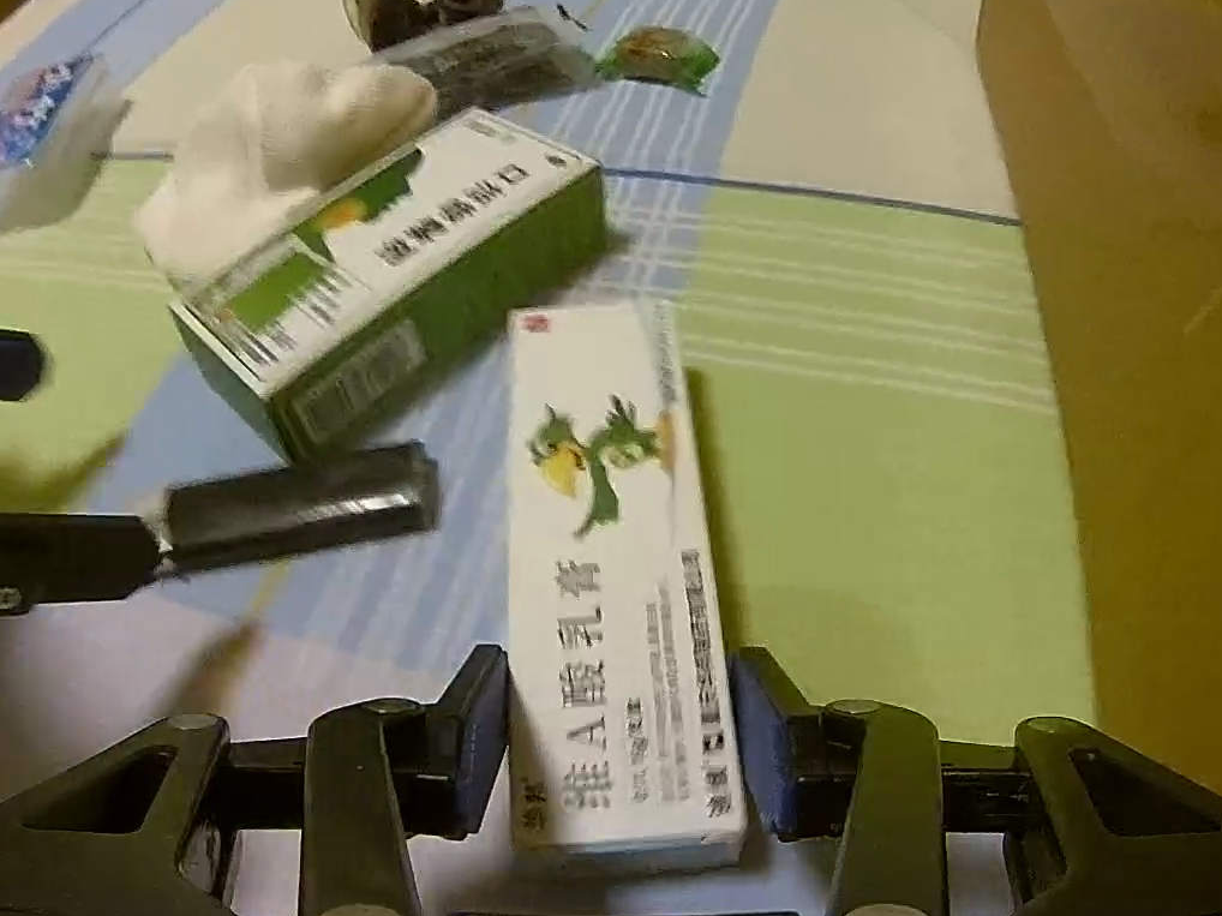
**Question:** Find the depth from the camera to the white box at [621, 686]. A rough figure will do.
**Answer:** about 0.13 m

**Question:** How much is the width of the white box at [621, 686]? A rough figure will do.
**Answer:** about 0.03 m

